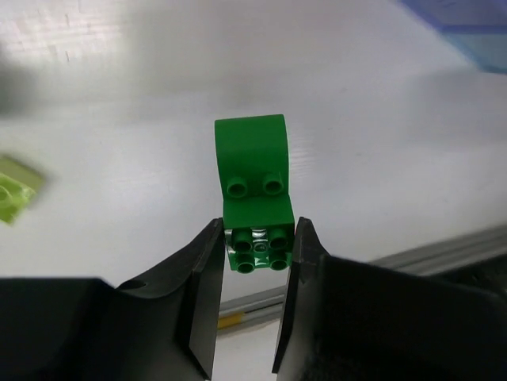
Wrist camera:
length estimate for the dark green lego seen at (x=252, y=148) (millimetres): 71
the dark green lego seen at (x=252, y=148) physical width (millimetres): 30
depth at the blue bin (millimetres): 218
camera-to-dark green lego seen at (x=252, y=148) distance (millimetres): 138
